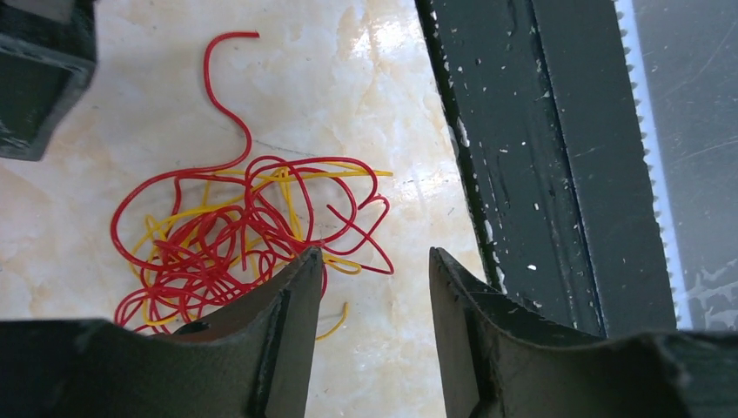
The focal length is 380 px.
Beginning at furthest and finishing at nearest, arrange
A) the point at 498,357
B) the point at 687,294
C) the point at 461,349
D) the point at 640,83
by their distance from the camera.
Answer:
the point at 687,294, the point at 640,83, the point at 461,349, the point at 498,357

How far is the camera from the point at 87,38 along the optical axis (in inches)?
3.21

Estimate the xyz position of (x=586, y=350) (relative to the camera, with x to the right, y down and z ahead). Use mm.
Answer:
(23, 16, 41)

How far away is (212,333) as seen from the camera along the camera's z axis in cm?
7.0

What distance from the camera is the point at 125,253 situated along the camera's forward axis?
8.25 inches

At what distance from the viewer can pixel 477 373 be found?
76 millimetres

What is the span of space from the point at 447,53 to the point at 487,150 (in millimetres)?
63

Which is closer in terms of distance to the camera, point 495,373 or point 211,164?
point 495,373

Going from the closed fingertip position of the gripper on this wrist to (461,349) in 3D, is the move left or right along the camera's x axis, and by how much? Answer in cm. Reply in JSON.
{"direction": "right", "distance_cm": 2.1}

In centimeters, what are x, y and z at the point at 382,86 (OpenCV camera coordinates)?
(0.4, -7.2, 22.1)

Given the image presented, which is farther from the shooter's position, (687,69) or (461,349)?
(687,69)

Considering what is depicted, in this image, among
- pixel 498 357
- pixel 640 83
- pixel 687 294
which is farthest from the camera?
pixel 687 294

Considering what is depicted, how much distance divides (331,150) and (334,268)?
0.233 ft

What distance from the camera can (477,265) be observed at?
9.50 inches

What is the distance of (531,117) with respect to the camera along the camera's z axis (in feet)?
0.77

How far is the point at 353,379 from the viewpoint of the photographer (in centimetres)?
23.7

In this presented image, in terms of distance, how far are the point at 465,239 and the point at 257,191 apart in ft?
0.43

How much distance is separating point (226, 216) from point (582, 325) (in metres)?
0.24

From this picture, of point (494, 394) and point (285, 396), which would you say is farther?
point (285, 396)

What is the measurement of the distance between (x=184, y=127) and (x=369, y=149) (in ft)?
0.34

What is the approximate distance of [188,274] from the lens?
0.694 ft

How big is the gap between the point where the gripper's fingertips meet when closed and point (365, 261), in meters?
0.08

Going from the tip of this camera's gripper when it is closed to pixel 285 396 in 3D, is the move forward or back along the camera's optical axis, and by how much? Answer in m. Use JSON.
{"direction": "back", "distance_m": 0.059}

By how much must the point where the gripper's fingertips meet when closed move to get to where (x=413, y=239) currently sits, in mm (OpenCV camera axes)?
(24, -1, 84)

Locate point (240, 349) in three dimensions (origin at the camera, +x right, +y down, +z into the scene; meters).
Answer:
(-0.022, 0.023, 0.063)

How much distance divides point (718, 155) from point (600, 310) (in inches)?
5.19

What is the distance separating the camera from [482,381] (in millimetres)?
72
